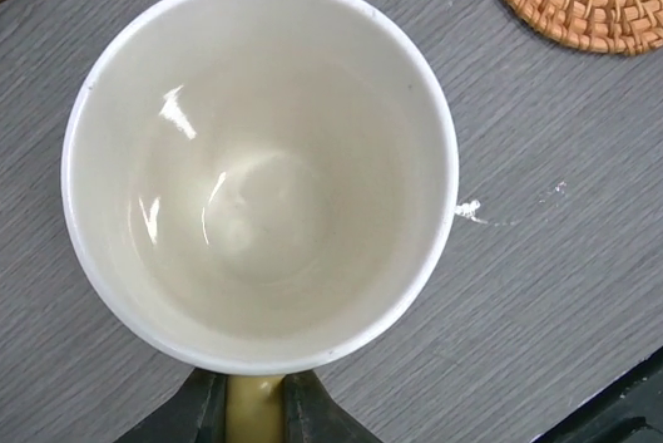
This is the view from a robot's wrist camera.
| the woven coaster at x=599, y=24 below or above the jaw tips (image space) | above |
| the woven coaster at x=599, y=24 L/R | right |
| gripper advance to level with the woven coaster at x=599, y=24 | 5.0 inches |
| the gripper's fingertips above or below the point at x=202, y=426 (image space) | above |
